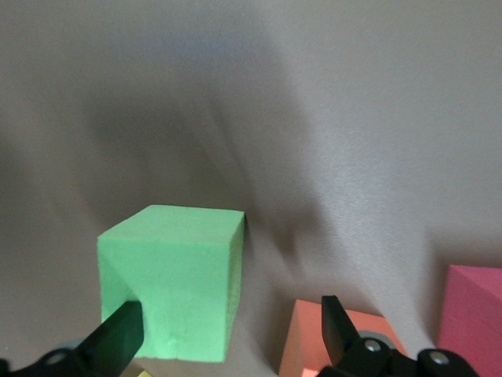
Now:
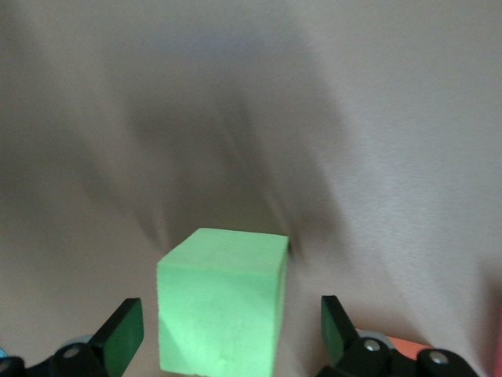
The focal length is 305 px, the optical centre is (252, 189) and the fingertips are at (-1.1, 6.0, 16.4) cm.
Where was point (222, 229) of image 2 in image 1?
[175, 206]
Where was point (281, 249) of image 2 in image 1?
[236, 222]
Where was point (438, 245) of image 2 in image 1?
[390, 215]
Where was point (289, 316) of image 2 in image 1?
[244, 292]
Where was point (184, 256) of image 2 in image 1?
[129, 230]
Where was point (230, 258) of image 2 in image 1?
[180, 228]
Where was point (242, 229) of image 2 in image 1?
[197, 205]
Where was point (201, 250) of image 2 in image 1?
[149, 224]
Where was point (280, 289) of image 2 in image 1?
[234, 262]
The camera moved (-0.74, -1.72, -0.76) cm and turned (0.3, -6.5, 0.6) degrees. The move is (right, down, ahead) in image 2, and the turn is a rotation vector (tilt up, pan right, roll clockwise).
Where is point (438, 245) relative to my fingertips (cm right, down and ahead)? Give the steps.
In image 1: (390, 215)
Lens distortion: small
With the camera's turn undone = (390, 215) rotated by (-0.3, 6.5, -0.6) degrees = (435, 217)
Shift in y = 217 - 245 = -28 px
Pixels from centre = 217 - 189 = 28 px
Depth = (focal length × move down - pixels from centre × move ahead) / shift = (305 × (-1.72) - 28 × (-0.76)) / (-28) = (-524.6 - (-21.28)) / (-28) = -503.32 / (-28) = 18.0 cm
Right of the camera = (x - centre x) × depth / focal length = (438 - 252) × 18.0 / 305 = 11.0 cm
Down from the camera = (y - centre y) × depth / focal length = (245 - 189) × 18.0 / 305 = 3.3 cm
From the fingertips = (right, down, depth) - fingertips = (11.0, 3.3, 18.0) - (-1.1, 6.0, 16.4) = (12.1, -2.7, 1.6) cm
Between the fingers? no
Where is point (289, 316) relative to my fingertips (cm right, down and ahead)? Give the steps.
In image 1: (244, 292)
Lens distortion: small
With the camera's turn undone = (244, 292) rotated by (-0.3, 6.5, -0.6) degrees = (280, 294)
Shift in y = 294 - 316 = -22 px
Pixels from centre = 294 - 189 = 105 px
Depth = (focal length × move down - pixels from centre × move ahead) / shift = (305 × (-1.72) - 105 × (-0.76)) / (-22) = (-524.6 - (-79.8)) / (-22) = -444.8 / (-22) = 20.2 cm
Right of the camera = (x - centre x) × depth / focal length = (289 - 252) × 20.2 / 305 = 2.5 cm
Down from the camera = (y - centre y) × depth / focal length = (316 - 189) × 20.2 / 305 = 8.4 cm
From the fingertips = (right, down, depth) - fingertips = (2.5, 8.4, 20.2) - (-1.1, 6.0, 16.4) = (3.6, 2.4, 3.8) cm
Between the fingers? no
